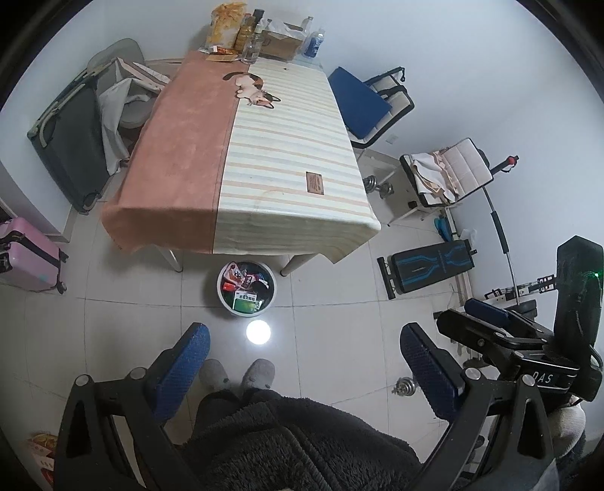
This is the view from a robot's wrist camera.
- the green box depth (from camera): 89 cm.
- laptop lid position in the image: Can't see any laptop lid.
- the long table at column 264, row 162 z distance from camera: 59 cm.
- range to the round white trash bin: 88 cm.
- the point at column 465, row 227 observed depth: 196 cm.
